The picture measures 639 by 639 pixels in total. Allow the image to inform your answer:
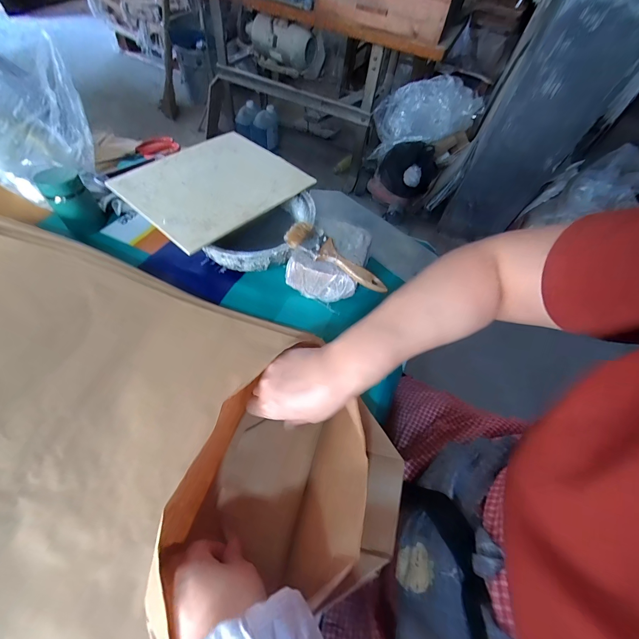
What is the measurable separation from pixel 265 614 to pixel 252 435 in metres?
0.17

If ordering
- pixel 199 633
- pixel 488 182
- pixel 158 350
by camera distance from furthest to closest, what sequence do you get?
pixel 488 182
pixel 158 350
pixel 199 633

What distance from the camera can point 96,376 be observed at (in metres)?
0.36

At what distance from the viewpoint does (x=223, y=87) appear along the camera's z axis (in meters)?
1.72

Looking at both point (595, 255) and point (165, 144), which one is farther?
point (165, 144)

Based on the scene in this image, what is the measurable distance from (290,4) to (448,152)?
1.06m

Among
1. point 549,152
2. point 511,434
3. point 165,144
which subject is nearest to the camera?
point 511,434

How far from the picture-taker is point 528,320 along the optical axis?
295 mm

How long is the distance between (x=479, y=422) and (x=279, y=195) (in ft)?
1.61

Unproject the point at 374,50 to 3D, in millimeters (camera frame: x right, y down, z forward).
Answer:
(241, -1177, 1341)

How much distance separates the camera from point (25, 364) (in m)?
0.35

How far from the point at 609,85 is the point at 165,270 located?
4.246 ft

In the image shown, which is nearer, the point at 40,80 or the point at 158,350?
the point at 158,350

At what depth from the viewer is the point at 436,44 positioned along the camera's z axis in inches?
43.60

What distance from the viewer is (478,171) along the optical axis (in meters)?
1.22

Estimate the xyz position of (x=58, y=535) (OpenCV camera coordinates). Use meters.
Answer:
(-0.247, 0.204, 0.290)

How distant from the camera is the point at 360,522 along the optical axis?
263mm

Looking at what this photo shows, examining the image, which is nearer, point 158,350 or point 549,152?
point 158,350

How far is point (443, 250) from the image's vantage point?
180.3cm

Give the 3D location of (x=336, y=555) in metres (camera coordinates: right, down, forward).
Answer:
(0.015, 0.205, 0.267)

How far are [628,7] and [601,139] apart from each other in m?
1.64

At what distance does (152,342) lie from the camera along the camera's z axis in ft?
1.32

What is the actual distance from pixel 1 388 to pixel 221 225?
33.0cm
